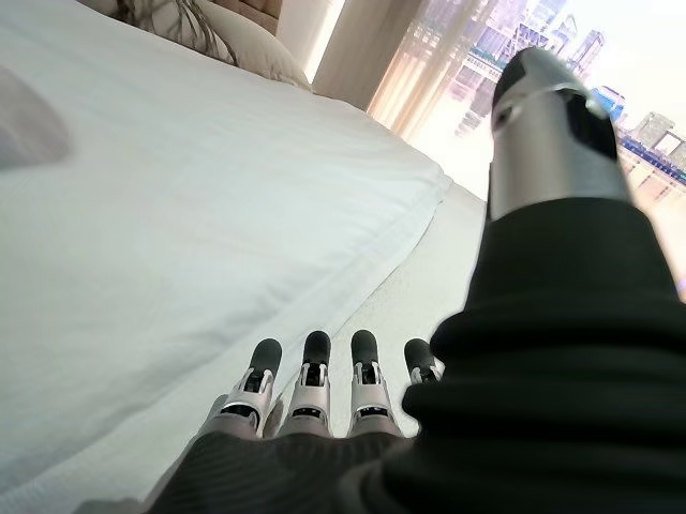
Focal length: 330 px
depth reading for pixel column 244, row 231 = 32.0 cm
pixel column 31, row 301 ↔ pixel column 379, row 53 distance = 307.7 cm
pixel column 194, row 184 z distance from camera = 34.4 cm
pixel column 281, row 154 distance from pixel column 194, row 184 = 20.5 cm
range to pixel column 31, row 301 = 20.0 cm
